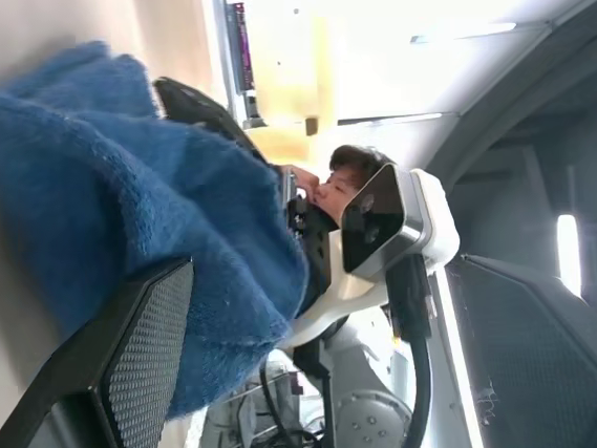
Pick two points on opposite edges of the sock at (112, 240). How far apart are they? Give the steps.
Real size ≈ 6.9 cm
Opposite edges: (52, 315), (201, 129)
Size in pixels = sqrt((201 - 52)^2 + (315 - 129)^2) = 238 px
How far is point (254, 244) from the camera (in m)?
0.141
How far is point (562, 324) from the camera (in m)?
0.065
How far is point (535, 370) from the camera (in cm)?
7.0
